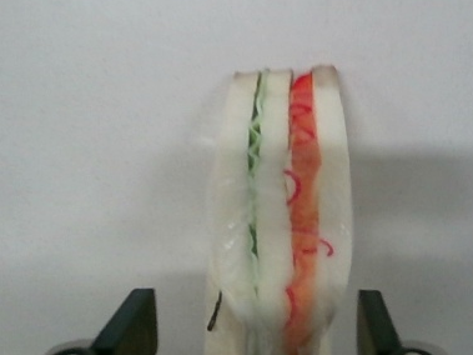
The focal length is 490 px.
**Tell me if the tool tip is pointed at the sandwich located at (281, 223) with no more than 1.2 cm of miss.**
No.

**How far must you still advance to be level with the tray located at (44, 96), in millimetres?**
Approximately 69 mm.

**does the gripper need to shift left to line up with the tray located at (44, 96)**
Yes.

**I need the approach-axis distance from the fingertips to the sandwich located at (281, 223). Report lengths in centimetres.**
Approximately 0.7 cm.

